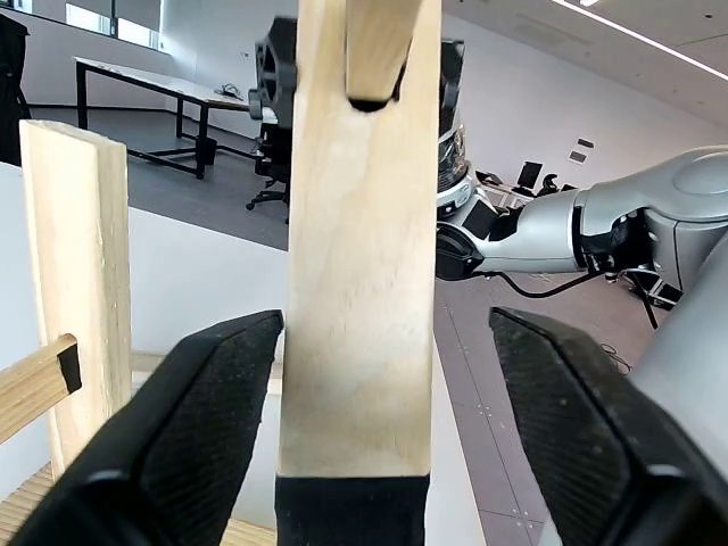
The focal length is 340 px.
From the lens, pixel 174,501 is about 2 inches away.
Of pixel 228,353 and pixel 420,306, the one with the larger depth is pixel 420,306.
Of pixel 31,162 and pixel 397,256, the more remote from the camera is pixel 31,162.
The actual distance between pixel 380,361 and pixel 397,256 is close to 1 inch.
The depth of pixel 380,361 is 4 inches.
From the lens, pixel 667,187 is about 10 inches away.
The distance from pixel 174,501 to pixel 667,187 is 13 inches.
